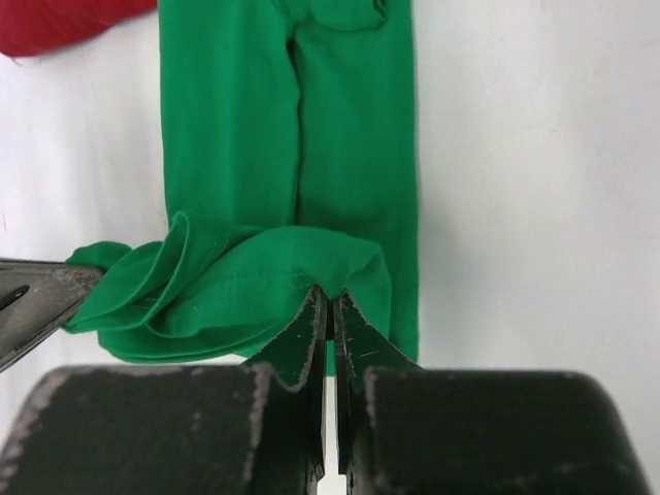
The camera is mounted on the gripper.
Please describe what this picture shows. The picture shows a folded green cloth item on a white surface, with a black gripper at the bottom edge, a grey metallic gripper at the left and part of a red object in the upper left corner.
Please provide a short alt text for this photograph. Robotic grippers handle a piece of green fabric on a white surface.
How far does the point at (258, 273) sit from pixel (405, 265)? (in cm) 9.2 cm
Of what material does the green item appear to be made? Soft woven or knitted fabric
